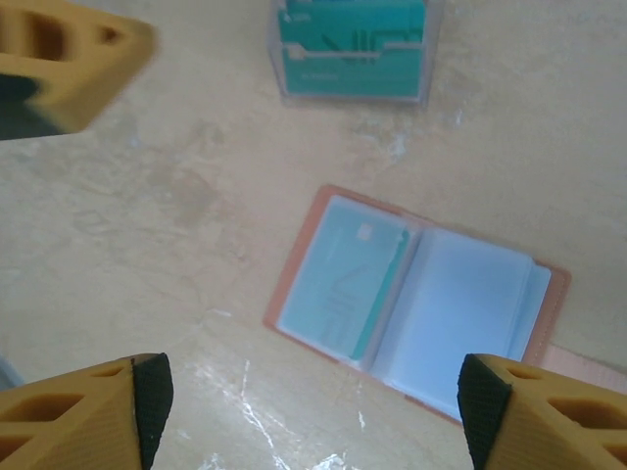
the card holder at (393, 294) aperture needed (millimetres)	97
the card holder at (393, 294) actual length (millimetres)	161
